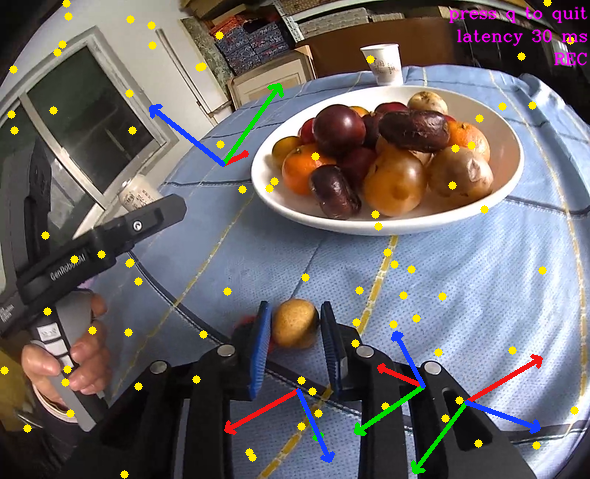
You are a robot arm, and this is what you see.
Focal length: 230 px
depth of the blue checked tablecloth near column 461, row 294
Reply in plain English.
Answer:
10.2 cm.
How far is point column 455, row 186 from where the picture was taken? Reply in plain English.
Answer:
Roughly 9.7 cm.
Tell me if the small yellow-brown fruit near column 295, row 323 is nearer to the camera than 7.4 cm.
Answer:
no
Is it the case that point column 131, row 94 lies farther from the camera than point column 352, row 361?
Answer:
yes
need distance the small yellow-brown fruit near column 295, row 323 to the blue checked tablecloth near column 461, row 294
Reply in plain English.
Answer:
Around 9.5 cm.
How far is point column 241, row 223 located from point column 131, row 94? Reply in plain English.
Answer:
About 146.0 cm apart.
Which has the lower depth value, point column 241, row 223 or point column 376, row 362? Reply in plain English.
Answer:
Point column 376, row 362.
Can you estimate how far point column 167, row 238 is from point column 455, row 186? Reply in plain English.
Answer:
That's roughly 32.3 cm.
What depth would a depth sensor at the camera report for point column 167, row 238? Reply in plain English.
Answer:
It's about 28.1 cm away.
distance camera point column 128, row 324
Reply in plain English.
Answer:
It's about 20.8 cm away.
